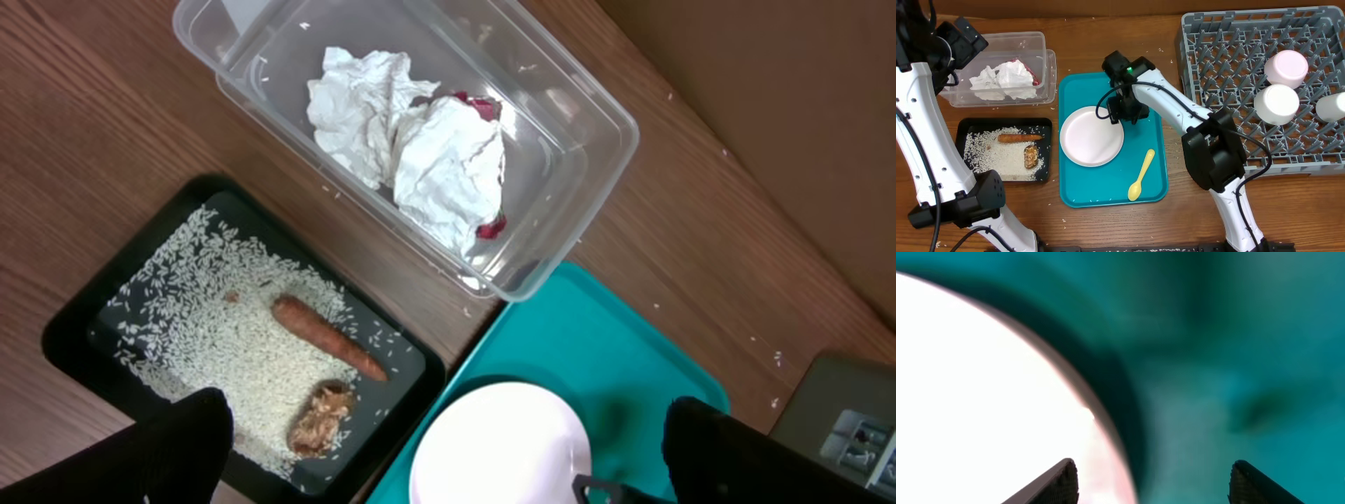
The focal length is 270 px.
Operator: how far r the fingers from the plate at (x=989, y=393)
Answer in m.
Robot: 0.077
